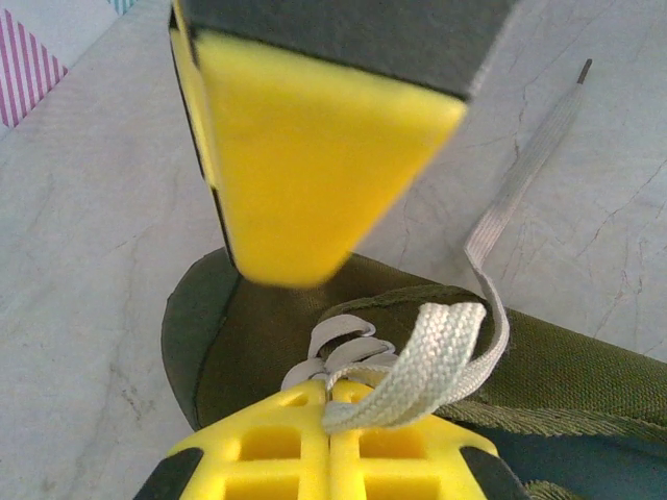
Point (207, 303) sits 0.18 m from the camera.
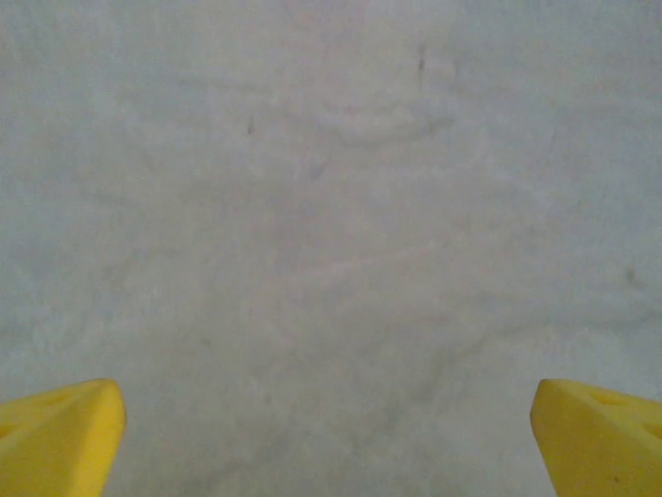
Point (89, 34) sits 0.23 m from the camera.
